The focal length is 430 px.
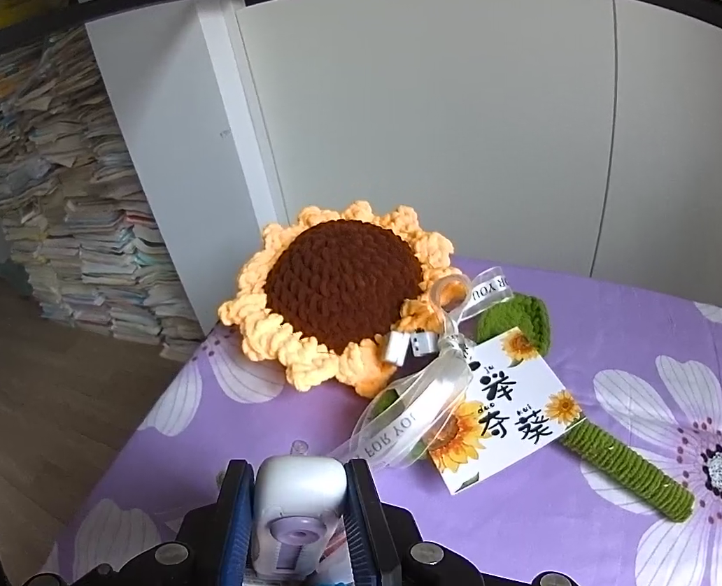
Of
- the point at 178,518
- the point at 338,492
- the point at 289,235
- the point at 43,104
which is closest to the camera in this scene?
the point at 338,492

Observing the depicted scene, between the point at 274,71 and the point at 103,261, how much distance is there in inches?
29.95

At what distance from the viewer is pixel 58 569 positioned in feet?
0.66

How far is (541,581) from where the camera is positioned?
0.06 meters

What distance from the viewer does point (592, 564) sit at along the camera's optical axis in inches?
7.75

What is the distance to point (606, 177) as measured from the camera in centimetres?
52.4

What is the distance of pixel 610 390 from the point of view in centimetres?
29.9

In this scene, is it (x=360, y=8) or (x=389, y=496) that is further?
(x=360, y=8)

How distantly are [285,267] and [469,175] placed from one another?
365 millimetres

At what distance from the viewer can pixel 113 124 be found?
71.4cm

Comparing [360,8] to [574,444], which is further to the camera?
[360,8]

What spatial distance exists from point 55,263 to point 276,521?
1395mm

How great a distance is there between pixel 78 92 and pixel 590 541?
1.04 m

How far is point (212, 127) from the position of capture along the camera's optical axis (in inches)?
23.36

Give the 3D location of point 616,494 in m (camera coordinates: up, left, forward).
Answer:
(-0.124, -0.179, 0.231)

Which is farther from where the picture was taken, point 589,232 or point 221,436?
point 589,232

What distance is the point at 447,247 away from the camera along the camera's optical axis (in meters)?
0.38

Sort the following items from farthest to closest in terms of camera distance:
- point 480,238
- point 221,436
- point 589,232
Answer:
point 480,238 > point 589,232 > point 221,436

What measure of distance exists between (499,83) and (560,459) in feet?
1.50

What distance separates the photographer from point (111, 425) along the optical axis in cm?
94.6

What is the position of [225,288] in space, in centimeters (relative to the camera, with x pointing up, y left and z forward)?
(1.2, 25.8, 80.1)

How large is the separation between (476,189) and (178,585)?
61.8 centimetres

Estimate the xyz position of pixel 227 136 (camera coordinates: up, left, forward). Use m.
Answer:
(0.242, 0.190, 0.597)
